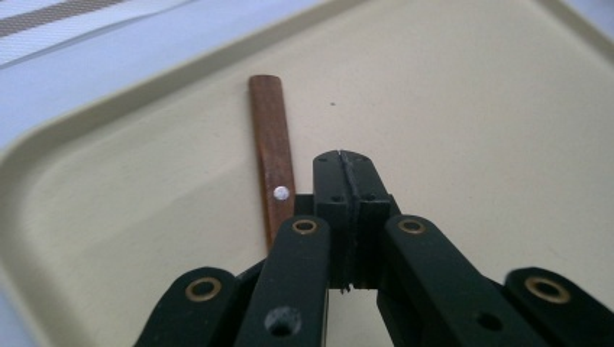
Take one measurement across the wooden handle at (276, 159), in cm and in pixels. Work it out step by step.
Actual size ≈ 1.5 cm
Edge pixels: (257, 162), (290, 158)
Apparent size = √((290 − 257)² + (162 − 158)²) = 33 px
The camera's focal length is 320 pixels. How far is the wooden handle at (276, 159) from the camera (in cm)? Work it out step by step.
Distance = focal length × actual size ÷ apparent size = 320 × 1.5 ÷ 33 = 14.5 cm
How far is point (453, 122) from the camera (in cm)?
18.3
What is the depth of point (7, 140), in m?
0.124
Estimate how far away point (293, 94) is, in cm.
16.3
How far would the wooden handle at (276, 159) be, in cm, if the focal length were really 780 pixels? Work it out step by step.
Distance = focal length × actual size ÷ apparent size = 780 × 1.5 ÷ 33 = 35.5 cm
